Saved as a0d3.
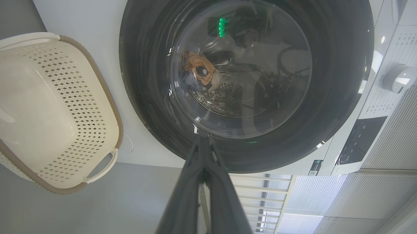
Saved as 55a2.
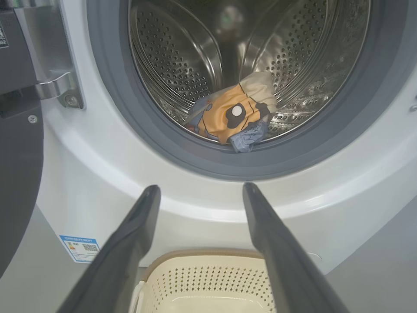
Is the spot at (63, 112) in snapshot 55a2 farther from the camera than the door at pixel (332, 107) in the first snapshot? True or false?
false
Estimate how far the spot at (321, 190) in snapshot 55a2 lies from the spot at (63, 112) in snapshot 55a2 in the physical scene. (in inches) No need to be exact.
14 inches
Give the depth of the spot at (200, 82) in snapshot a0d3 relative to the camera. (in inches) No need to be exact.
17 inches
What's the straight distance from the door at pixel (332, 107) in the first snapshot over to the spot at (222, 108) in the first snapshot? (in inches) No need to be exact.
10 inches
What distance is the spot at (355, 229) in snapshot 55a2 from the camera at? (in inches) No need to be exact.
14 inches
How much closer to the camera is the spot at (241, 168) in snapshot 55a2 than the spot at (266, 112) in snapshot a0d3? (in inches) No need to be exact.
3 inches
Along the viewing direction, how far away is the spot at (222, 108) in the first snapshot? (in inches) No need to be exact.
17 inches
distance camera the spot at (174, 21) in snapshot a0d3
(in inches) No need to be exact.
11 inches
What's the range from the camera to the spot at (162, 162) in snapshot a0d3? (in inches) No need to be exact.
20 inches
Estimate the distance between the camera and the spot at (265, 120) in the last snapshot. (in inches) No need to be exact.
12 inches
